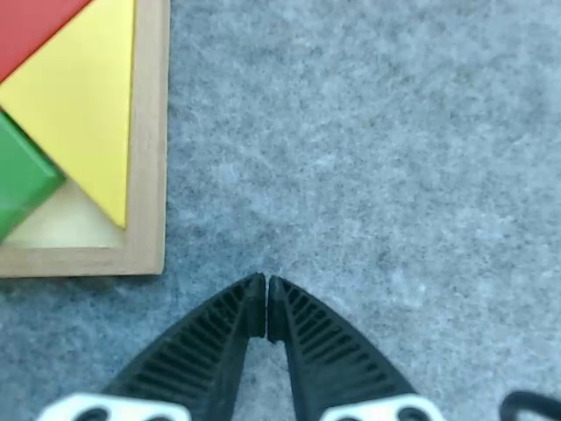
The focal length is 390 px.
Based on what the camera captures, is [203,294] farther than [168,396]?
Yes

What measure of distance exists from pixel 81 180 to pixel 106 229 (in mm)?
18

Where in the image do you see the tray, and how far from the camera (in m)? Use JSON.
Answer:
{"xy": [149, 132], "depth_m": 0.136}

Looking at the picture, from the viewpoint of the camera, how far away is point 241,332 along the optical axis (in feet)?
0.347

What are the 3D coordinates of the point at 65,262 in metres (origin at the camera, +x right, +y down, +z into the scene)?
(-0.073, 0.017, 0.129)

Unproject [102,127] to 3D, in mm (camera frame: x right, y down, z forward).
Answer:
(-64, -28, 135)

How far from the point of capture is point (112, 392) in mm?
80

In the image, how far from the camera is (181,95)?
147 mm

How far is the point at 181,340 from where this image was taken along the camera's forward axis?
0.096 m

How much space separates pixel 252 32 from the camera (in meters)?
0.150

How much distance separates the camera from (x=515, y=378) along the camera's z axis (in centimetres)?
13.1

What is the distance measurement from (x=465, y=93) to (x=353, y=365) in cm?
10.9

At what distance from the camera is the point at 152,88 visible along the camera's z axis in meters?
0.138

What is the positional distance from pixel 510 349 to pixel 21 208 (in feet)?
0.564

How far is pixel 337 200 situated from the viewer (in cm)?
14.1

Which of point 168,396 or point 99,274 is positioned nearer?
point 168,396

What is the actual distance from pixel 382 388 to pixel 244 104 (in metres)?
0.106
